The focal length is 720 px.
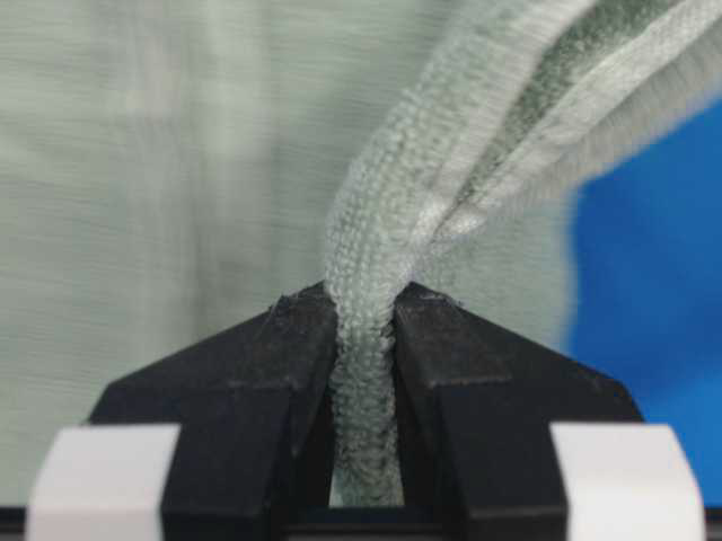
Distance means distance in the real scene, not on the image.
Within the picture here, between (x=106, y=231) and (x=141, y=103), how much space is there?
38 mm

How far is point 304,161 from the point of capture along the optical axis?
8.04 inches

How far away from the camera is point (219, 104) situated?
19.8 centimetres

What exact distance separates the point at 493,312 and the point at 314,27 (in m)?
0.093

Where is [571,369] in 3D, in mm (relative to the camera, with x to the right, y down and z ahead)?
(33, 15, 107)

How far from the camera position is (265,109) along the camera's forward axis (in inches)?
7.87

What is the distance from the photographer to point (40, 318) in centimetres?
21.3

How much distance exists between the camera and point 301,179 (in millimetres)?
205

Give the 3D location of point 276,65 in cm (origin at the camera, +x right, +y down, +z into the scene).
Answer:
(-2.0, -5.5, 19.8)

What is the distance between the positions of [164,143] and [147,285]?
40 millimetres

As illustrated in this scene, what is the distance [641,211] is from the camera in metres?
0.189

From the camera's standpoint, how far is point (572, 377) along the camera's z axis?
10.5 centimetres

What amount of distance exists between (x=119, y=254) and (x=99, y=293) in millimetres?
14

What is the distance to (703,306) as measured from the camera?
188 millimetres

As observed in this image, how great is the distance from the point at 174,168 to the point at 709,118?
141mm

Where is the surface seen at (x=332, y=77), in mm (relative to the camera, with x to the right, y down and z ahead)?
(-4, -53, 201)

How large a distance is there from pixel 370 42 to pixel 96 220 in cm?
9.2

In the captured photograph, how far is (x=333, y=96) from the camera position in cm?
20.2
